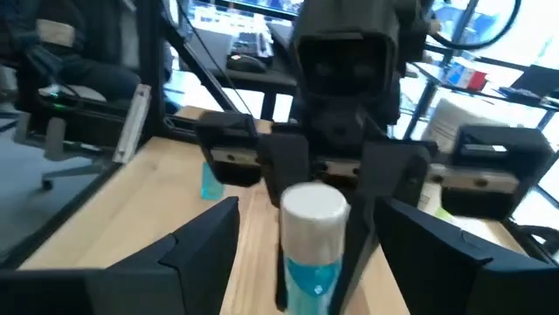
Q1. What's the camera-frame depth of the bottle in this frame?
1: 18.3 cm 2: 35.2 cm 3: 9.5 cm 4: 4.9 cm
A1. 3

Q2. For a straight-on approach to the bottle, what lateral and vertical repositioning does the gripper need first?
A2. left by 0.1 cm; down by 1.1 cm

